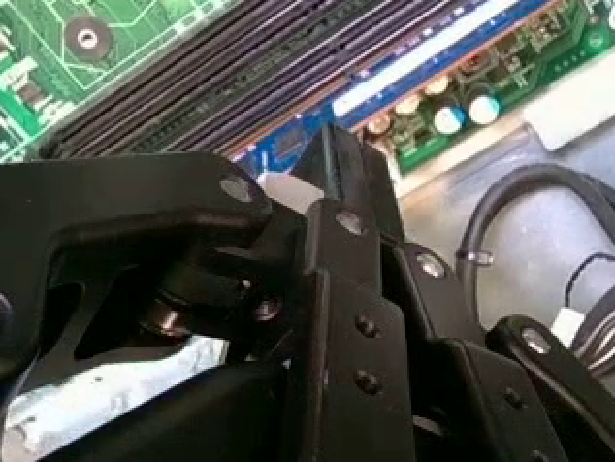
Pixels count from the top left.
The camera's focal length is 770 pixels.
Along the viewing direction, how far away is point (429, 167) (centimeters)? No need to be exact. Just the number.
23
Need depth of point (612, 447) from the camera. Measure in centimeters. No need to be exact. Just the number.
10
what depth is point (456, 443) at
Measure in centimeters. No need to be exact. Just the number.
9
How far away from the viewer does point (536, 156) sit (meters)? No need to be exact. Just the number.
0.23
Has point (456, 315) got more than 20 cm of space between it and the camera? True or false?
false
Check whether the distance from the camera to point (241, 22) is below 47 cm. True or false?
true
